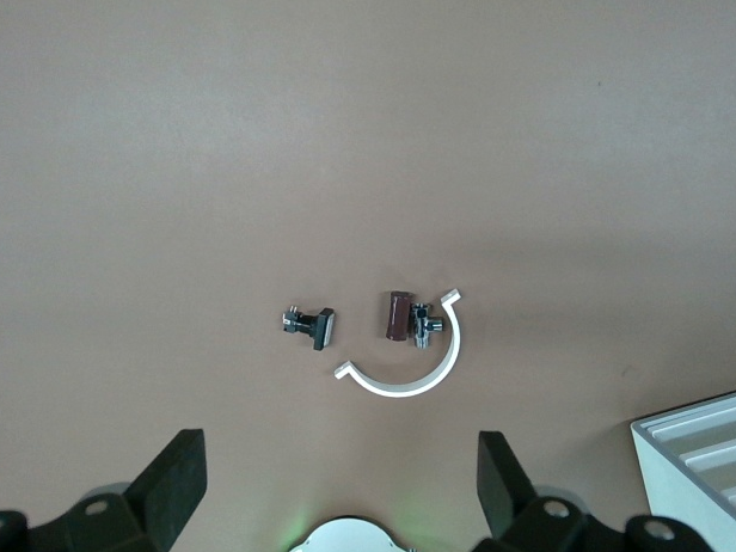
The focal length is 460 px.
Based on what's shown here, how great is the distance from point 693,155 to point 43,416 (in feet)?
3.11

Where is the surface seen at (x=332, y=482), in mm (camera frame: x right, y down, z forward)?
(-52, 305, 679)

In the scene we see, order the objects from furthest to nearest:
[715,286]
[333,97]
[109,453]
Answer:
[109,453] → [715,286] → [333,97]

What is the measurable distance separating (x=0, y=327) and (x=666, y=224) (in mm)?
902

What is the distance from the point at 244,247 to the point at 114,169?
0.19m

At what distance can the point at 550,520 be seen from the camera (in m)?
0.10

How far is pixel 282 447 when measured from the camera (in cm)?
66.8

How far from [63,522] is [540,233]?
585 mm

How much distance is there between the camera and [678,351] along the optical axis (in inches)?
24.88

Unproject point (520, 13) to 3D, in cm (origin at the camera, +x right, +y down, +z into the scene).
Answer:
(17.9, -30.8, 54.3)

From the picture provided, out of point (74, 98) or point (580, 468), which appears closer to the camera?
point (74, 98)

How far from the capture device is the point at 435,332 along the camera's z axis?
0.63 metres

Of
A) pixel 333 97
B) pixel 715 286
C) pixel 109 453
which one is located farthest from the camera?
pixel 109 453

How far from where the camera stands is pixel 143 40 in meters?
0.55

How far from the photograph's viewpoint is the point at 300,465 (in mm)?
674

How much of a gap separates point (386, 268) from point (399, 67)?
24.6cm

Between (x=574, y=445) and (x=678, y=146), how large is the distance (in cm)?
42.7

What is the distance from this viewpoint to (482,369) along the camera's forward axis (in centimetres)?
63.9

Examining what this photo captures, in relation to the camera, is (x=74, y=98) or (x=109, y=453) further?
(x=109, y=453)

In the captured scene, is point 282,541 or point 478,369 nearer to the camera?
point 478,369

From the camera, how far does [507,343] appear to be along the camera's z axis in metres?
0.63

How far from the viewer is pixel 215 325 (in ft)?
2.06

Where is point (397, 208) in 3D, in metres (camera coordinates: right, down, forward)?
(0.037, -0.086, 0.593)
